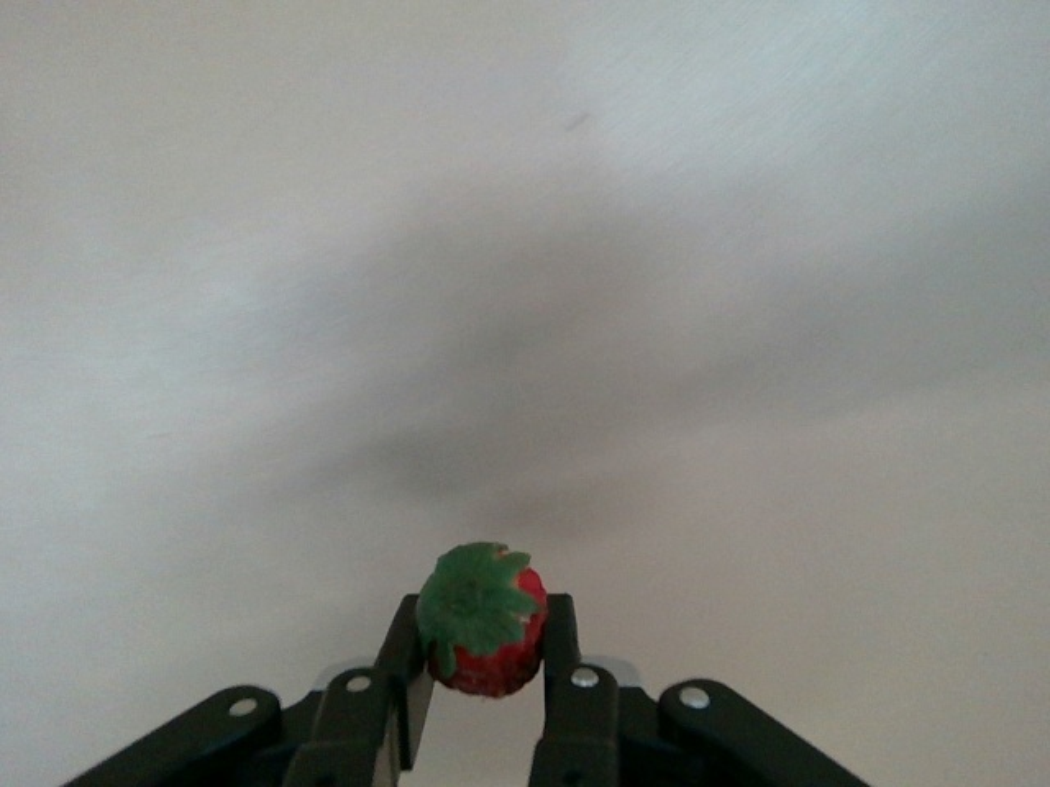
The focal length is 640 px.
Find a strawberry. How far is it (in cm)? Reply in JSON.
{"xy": [483, 599], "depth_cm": 14.1}
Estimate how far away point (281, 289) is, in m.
0.253
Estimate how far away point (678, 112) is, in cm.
21.3
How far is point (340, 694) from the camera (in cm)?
11.3
